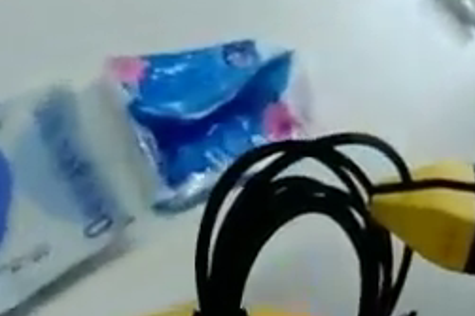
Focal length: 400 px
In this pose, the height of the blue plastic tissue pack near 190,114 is 1.6 inches.
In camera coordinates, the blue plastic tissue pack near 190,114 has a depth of 9.4 inches.
